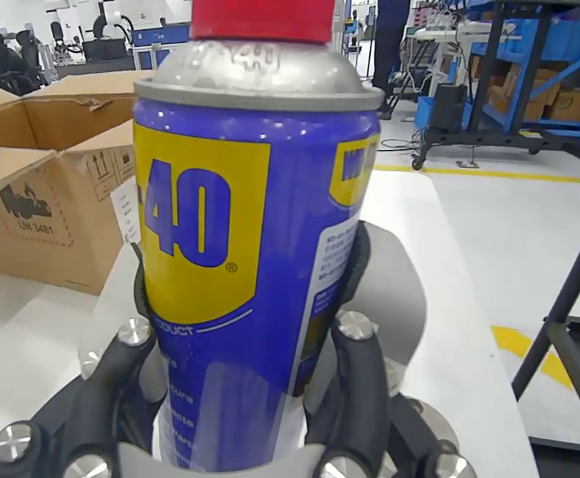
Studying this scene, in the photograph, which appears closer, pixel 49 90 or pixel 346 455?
pixel 346 455

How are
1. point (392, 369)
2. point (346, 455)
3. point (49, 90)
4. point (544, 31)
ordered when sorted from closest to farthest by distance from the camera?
point (346, 455), point (392, 369), point (49, 90), point (544, 31)

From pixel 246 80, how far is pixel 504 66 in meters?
3.49

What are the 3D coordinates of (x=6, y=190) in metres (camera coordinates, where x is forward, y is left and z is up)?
(0.281, 0.270, 0.047)

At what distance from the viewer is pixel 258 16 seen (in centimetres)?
6.9

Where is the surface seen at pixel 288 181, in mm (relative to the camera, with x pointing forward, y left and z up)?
(70, 1, 12)

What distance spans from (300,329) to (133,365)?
4.4cm

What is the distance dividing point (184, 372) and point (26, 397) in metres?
0.25

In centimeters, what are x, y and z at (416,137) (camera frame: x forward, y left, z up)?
(302.9, -104.2, 85.0)

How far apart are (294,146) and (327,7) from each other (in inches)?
1.30

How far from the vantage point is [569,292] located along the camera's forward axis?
576 millimetres

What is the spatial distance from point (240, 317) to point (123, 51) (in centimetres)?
511.7

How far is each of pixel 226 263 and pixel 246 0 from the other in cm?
5.5

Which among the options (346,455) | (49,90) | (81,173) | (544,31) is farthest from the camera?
(544,31)

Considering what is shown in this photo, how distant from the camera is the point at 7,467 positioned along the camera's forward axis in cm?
5.9

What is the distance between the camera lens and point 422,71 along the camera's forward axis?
3845 millimetres

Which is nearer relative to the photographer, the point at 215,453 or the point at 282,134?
the point at 282,134

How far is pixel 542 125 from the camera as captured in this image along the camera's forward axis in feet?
9.21

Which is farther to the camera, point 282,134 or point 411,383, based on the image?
point 411,383

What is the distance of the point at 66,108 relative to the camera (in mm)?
476

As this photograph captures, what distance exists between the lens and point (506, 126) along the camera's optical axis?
2606mm

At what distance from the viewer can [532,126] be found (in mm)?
2811

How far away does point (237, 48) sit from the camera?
67 mm
